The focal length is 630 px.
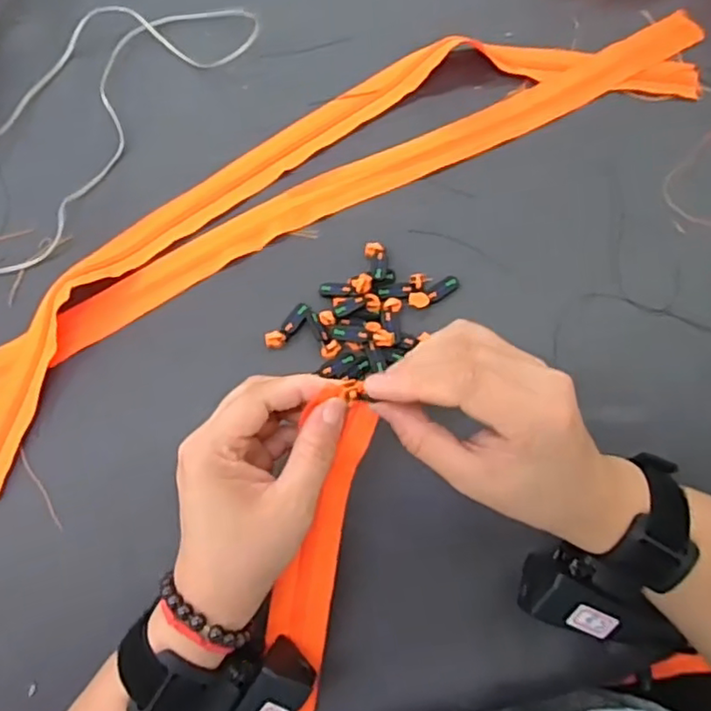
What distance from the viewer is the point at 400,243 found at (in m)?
0.456

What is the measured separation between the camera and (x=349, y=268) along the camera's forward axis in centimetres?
44.9

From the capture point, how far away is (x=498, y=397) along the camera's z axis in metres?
0.276

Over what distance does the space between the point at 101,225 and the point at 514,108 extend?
33.2 centimetres

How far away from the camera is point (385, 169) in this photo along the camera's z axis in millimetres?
469

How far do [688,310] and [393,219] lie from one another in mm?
214

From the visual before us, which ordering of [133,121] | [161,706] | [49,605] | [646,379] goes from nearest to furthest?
[161,706], [49,605], [646,379], [133,121]

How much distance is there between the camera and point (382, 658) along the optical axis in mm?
367

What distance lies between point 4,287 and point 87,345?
90 mm

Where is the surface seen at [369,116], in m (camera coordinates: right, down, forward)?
(0.010, -0.187, 0.486)

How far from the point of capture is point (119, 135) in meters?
0.483

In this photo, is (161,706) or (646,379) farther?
(646,379)

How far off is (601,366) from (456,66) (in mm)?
256

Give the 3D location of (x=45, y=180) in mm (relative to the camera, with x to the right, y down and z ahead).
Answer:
(-240, -136, 473)

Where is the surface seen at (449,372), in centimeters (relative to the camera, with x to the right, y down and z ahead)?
(4.1, 0.7, 28.0)

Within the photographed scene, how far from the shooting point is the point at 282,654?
0.335 meters

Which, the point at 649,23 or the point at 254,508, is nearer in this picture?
the point at 254,508

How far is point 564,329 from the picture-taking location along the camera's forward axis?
443 millimetres

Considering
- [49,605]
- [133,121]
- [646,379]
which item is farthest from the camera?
[133,121]

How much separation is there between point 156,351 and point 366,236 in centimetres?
17.0

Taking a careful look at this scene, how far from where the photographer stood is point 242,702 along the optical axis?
0.322m

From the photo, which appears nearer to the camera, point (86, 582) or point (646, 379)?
point (86, 582)

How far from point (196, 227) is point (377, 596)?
287mm
